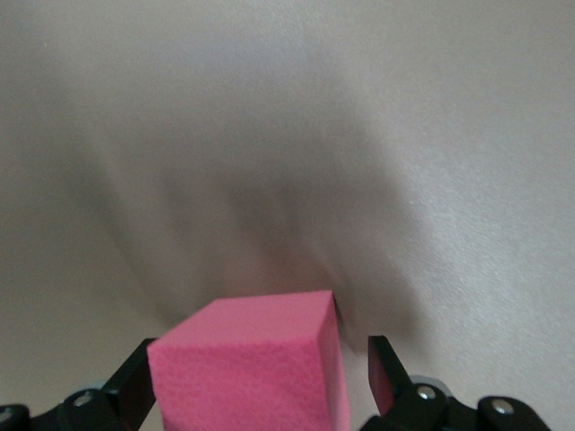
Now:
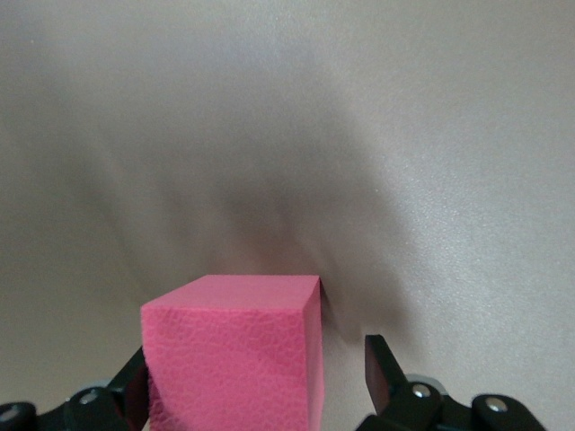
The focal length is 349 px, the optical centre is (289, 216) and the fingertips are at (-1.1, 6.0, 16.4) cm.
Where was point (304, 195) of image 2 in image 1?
[313, 198]
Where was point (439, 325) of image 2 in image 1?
[453, 329]
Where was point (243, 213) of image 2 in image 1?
[250, 217]
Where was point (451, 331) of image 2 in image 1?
[464, 332]
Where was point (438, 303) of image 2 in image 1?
[452, 306]
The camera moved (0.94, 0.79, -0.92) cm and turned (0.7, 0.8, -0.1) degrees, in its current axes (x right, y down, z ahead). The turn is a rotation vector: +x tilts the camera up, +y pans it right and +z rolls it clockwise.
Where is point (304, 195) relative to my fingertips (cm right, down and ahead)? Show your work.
Same point in image 1: (313, 198)
Lens distortion: small
Corrected for the turn = (313, 198) rotated by (-0.7, -0.8, 0.1) degrees = (308, 202)
Shift in y = 202 - 195 = 7 px, too small to triangulate
Estimated depth ≈ 16.7 cm
Right of the camera = (x - centre x) × depth / focal length = (304 - 289) × 16.7 / 349 = 0.7 cm
Down from the camera = (y - centre y) × depth / focal length = (195 - 216) × 16.7 / 349 = -1.0 cm
From the fingertips = (right, down, depth) - fingertips = (0.7, -1.0, 16.7) - (-1.1, 6.0, 16.4) = (1.8, -7.0, 0.3) cm
Between the fingers? no
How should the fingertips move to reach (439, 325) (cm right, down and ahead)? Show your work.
Same point in image 1: (453, 329)
Lens distortion: small
Corrected for the turn = (453, 329) rotated by (-0.7, -0.8, 0.1) degrees = (448, 333)
Shift in x = 448 - 439 = 9 px, too small to triangulate
Estimated depth ≈ 15.6 cm
Right of the camera = (x - centre x) × depth / focal length = (439 - 289) × 15.6 / 349 = 6.7 cm
Down from the camera = (y - centre y) × depth / focal length = (325 - 216) × 15.6 / 349 = 4.9 cm
From the fingertips = (right, down, depth) - fingertips = (6.7, 4.9, 15.6) - (-1.1, 6.0, 16.4) = (7.8, -1.1, -0.8) cm
Between the fingers? no
